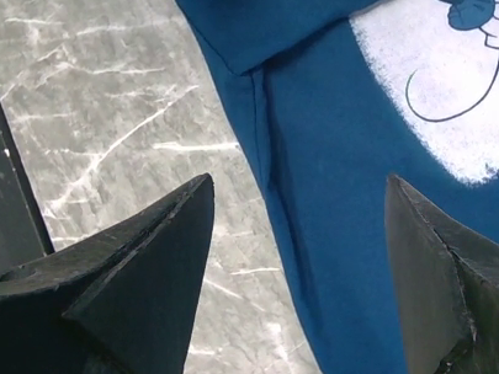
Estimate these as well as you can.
The left-right offset of the t-shirt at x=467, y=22 with respect to the end effector is 84 millimeters right.
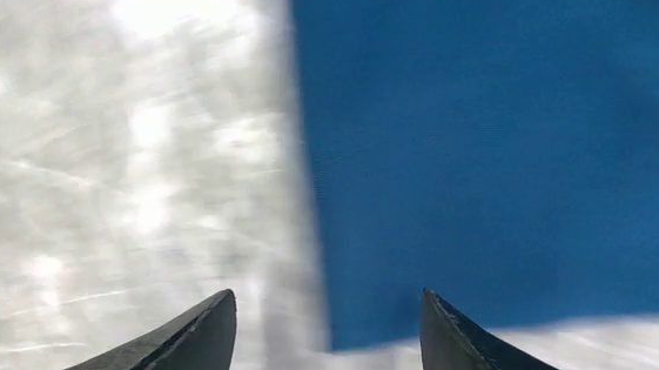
The left-right offset of the blue cloth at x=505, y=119 with respect to the end effector is 63 millimeters right.
